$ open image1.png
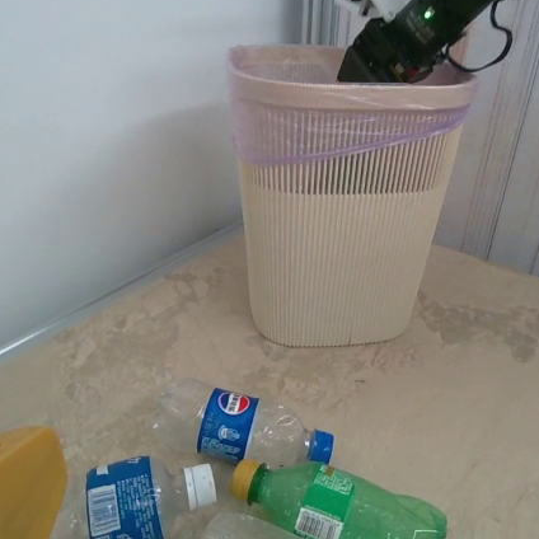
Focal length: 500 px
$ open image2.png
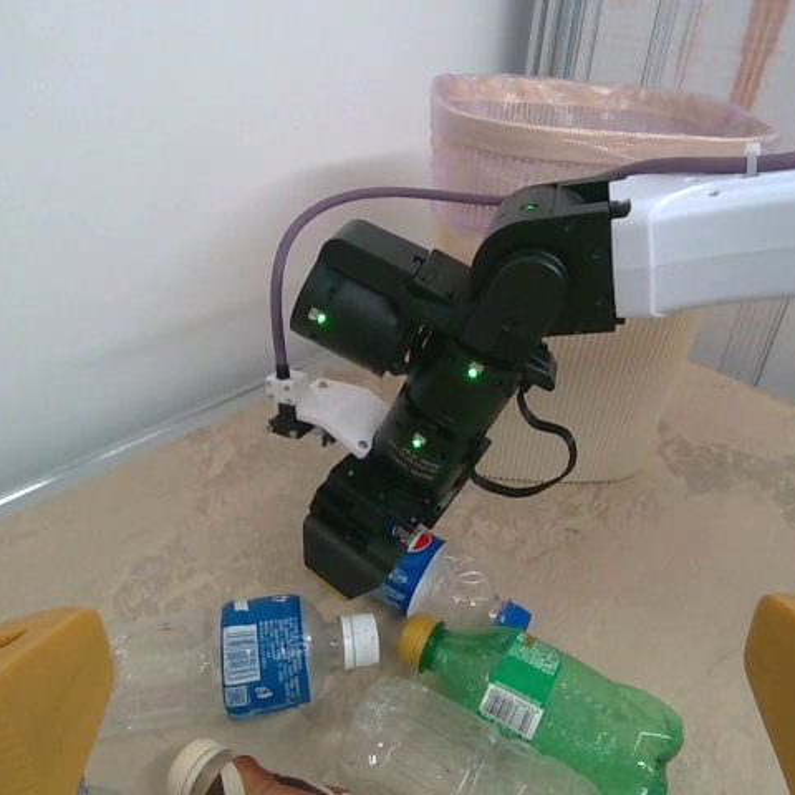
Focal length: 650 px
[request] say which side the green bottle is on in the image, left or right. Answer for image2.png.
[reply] right
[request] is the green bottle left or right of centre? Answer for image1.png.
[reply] right
